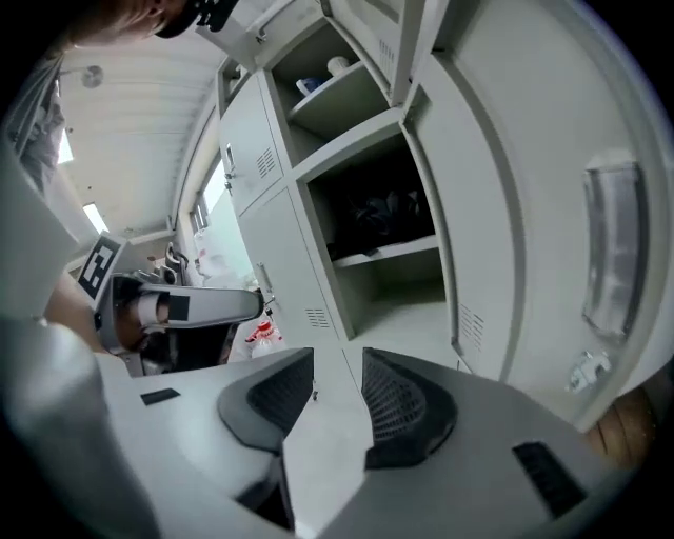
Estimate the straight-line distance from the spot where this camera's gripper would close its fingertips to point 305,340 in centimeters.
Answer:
44.8

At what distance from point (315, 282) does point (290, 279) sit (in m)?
0.094

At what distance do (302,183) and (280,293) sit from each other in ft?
1.078

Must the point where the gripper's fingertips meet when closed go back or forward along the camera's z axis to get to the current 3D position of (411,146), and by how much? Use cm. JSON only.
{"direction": "forward", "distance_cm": 9.7}

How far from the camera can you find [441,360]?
0.285 meters

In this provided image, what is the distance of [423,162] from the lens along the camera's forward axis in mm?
204

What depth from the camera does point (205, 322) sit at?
0.328 ft

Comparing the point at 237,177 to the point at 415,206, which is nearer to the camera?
the point at 415,206

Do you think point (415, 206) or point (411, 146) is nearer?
point (411, 146)

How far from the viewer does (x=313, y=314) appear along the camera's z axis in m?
0.440

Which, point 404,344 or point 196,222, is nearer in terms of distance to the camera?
point 404,344

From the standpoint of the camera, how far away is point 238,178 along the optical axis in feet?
1.415

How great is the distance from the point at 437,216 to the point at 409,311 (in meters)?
0.309

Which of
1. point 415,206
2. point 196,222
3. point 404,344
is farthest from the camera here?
point 196,222

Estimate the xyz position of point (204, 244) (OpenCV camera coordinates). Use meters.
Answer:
(-1.255, -0.262, 1.241)

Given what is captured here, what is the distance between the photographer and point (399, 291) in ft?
1.933

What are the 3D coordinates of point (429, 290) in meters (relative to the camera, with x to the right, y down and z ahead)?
(0.319, 0.062, 0.513)

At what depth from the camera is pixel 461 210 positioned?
17.3 centimetres

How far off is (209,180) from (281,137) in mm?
3020

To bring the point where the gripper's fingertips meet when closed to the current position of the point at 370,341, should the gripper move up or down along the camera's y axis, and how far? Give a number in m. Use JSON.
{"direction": "down", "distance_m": 0.121}

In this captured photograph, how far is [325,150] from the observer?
0.886 ft

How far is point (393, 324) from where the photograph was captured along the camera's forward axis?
409 mm

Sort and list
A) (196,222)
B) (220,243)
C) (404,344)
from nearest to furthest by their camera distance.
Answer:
(404,344)
(220,243)
(196,222)

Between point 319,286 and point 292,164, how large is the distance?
0.988 ft

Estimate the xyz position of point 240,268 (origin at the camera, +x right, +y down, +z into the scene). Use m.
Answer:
(-1.512, -0.054, 2.261)

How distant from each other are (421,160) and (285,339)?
668mm

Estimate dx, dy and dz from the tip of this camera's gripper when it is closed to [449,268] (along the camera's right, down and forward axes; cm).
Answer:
(19.0, -5.9, 12.5)
